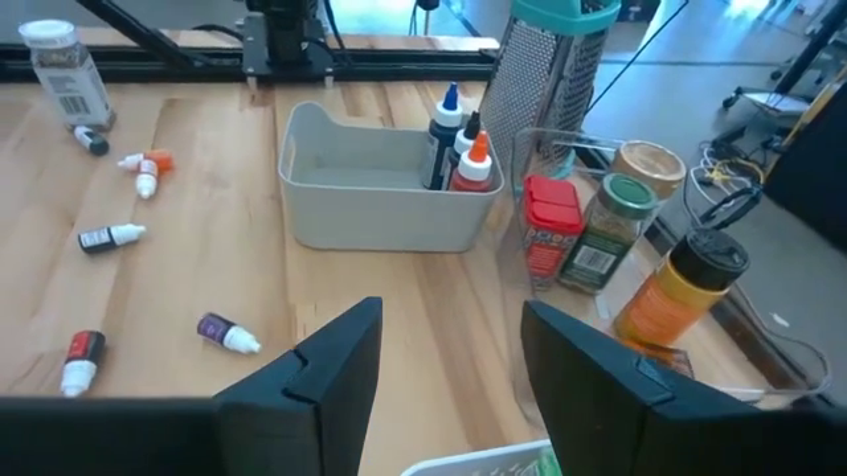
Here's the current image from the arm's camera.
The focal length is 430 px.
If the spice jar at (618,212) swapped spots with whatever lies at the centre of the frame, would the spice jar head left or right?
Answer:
Left.
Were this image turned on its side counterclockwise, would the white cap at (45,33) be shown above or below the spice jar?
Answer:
Below.
